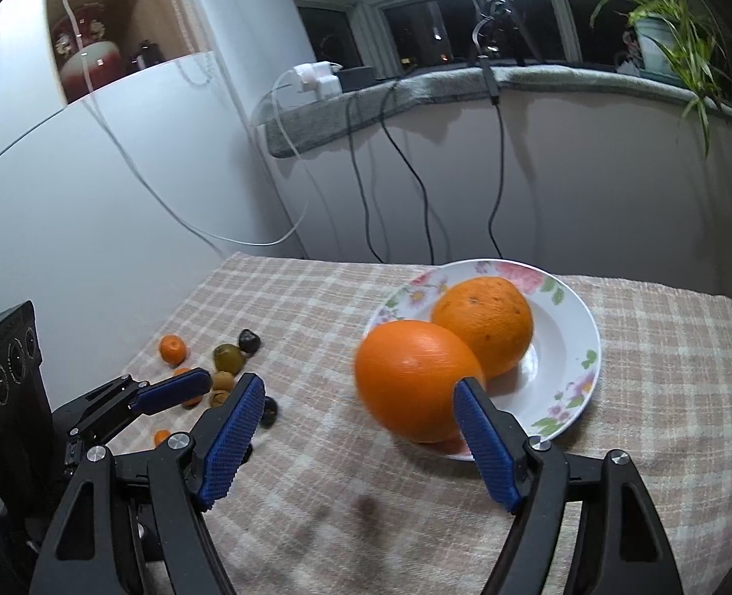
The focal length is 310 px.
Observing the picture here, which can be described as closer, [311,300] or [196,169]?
[311,300]

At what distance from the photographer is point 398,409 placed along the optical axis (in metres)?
0.14

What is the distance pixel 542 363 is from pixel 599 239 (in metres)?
0.32

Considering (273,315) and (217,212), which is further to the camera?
(217,212)

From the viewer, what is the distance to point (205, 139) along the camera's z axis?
0.44 metres

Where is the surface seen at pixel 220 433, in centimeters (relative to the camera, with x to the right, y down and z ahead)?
(-4.0, 3.8, 7.3)

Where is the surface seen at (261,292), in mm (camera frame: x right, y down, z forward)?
(-139, -6, 394)

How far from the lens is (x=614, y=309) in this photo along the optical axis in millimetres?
213

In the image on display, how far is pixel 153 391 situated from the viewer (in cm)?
15.5

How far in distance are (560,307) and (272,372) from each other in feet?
0.86

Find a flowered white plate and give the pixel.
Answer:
(575, 329)

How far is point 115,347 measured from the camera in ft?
1.15

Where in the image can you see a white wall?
(79, 209)

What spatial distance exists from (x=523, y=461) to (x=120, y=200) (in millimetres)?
522

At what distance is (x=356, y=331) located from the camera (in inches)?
11.50

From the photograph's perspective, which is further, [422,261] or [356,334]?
[422,261]

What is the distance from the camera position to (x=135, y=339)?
14.95 inches

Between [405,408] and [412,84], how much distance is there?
40.4cm

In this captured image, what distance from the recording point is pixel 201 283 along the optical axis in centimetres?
47.1
